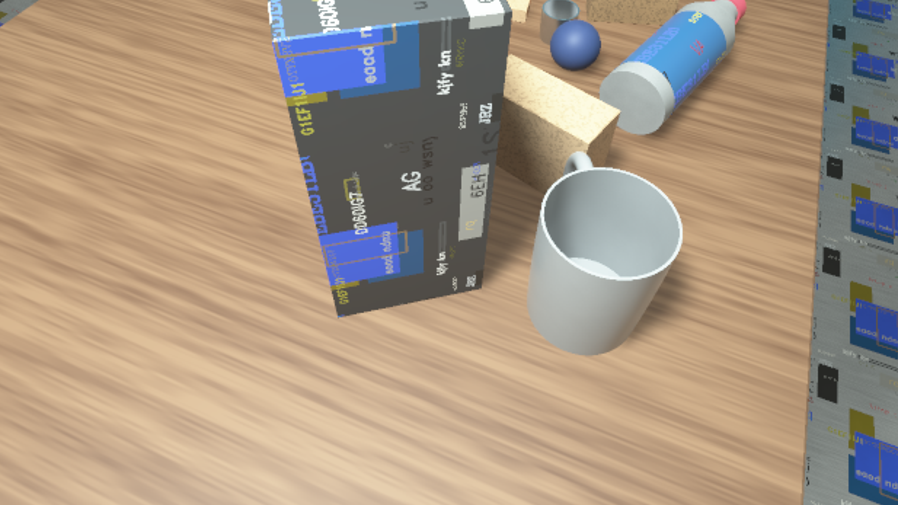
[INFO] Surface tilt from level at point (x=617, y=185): 90°
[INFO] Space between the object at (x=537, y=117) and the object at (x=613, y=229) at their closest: 0.005m
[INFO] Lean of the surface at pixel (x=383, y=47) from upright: 0°
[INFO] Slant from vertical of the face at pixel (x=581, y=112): 90°
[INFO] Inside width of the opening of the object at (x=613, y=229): 0.071m
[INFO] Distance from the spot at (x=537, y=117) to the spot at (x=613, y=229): 0.088m
